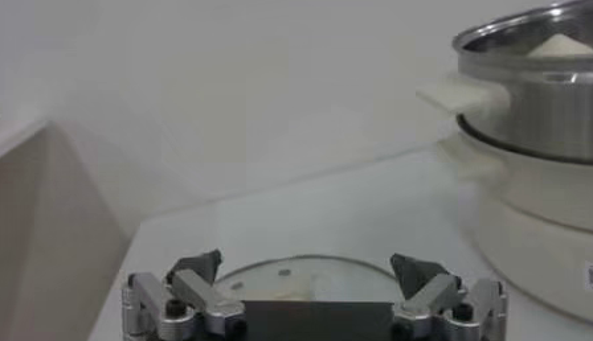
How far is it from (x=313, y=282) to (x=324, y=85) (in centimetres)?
31.8

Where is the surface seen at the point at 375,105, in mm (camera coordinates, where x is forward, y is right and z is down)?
(688, 124, -104)

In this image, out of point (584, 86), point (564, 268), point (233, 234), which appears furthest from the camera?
point (233, 234)

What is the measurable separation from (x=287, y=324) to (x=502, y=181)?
27.9 centimetres

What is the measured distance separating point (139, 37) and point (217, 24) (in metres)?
0.12

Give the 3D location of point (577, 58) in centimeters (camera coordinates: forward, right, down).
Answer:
(27.6, 17.9, -7.1)

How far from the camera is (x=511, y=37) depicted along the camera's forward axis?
45.5 centimetres

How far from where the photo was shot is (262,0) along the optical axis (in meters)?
0.61

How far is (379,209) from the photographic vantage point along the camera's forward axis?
0.59m

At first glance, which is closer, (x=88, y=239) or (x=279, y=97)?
(x=279, y=97)

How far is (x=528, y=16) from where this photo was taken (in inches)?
17.93

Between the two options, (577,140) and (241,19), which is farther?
(241,19)

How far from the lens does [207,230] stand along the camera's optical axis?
0.64 meters

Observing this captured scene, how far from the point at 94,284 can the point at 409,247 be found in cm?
56.8

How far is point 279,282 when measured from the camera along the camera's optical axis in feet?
1.57

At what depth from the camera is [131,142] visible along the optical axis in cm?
67.8

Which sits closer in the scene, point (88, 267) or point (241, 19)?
point (241, 19)

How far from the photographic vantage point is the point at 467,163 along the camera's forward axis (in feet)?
1.23

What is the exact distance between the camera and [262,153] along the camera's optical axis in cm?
70.3

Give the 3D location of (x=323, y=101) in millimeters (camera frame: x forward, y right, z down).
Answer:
(678, 42, -109)

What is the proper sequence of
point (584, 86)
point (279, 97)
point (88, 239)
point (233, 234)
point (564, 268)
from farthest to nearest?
point (88, 239) > point (279, 97) > point (233, 234) > point (564, 268) > point (584, 86)

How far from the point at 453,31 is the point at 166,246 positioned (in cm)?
53.3

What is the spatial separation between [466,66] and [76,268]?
0.71 meters
